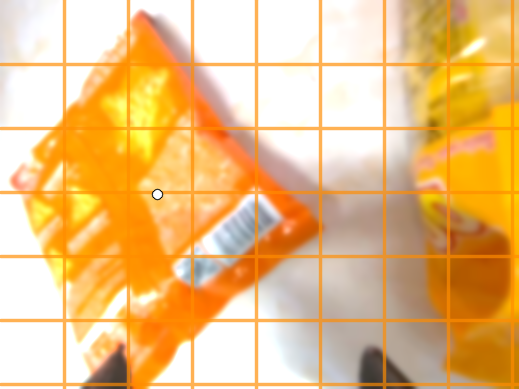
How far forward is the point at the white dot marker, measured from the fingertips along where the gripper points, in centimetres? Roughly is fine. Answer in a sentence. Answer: The axial distance from the jaws to the point at the white dot marker is 6 cm.
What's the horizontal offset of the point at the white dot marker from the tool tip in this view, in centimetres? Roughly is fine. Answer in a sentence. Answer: The left-right offset of the point at the white dot marker with respect to the end effector is 4 cm to the left.
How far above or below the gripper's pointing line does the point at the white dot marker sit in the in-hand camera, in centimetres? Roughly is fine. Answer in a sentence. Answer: In the end effector frame, the vertical misalignment between the approach axis and the point at the white dot marker is 2 cm up.
